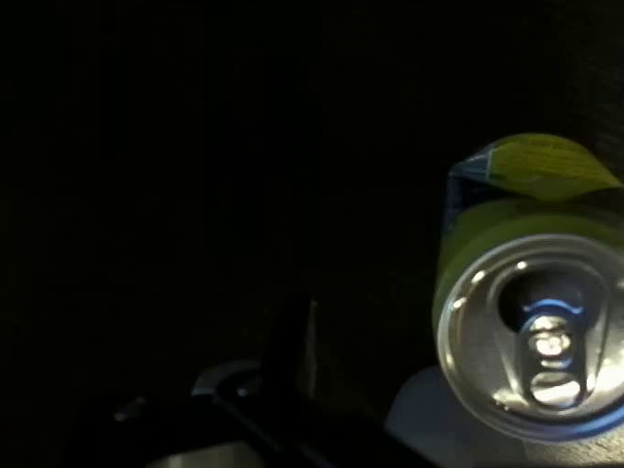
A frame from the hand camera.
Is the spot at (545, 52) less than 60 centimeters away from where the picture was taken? yes
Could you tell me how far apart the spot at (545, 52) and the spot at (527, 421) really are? 15.6 centimeters
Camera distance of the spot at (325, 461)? 8.9 centimeters
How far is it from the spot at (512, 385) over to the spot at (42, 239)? 25.4 centimeters
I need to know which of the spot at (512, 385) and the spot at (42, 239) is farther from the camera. the spot at (42, 239)
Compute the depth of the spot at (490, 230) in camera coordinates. 17.5 centimeters
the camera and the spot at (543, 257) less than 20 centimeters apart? yes
